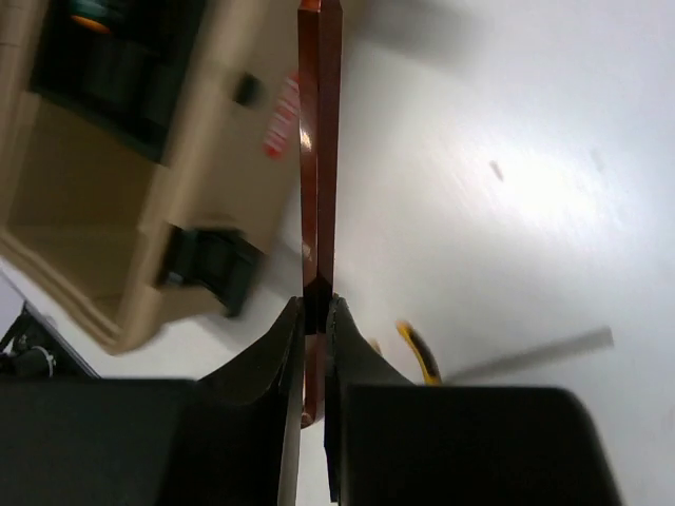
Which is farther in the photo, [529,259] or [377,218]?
[377,218]

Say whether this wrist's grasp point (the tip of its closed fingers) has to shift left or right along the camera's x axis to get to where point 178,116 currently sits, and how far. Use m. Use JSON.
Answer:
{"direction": "left", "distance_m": 0.099}

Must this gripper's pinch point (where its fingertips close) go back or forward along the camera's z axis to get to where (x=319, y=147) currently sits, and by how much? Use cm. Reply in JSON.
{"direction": "back", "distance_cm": 3.8}

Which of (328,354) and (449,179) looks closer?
(328,354)

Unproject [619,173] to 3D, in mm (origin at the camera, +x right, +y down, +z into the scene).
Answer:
(213, -65, 308)

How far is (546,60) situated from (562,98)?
0.034 meters

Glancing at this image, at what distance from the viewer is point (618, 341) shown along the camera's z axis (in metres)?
0.313

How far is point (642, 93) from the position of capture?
0.982ft

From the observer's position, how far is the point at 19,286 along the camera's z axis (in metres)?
0.684

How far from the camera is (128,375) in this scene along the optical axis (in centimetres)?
56.9

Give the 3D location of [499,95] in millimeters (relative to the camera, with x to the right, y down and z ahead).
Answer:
(135, -137, 343)

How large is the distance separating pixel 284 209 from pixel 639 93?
301 millimetres

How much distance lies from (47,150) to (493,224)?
16.93 inches

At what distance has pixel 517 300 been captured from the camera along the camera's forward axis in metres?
0.344

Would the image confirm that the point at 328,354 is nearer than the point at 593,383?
Yes

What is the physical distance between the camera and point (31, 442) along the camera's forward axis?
0.031 metres

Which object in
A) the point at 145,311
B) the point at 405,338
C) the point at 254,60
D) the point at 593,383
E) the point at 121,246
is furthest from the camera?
the point at 121,246

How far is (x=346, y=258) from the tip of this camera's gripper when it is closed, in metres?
0.263

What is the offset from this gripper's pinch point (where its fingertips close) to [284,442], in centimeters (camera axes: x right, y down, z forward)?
(-0.3, 1.5, -7.9)

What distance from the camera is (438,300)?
0.373m

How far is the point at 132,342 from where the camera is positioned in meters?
0.312

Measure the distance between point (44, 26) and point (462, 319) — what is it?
44.6cm

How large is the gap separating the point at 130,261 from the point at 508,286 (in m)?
0.371

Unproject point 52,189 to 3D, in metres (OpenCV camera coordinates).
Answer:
(-0.297, -0.073, 0.425)

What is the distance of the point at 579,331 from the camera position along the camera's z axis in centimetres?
32.4

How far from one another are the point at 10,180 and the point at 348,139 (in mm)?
327

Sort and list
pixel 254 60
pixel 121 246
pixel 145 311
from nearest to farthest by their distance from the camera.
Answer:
pixel 254 60
pixel 145 311
pixel 121 246
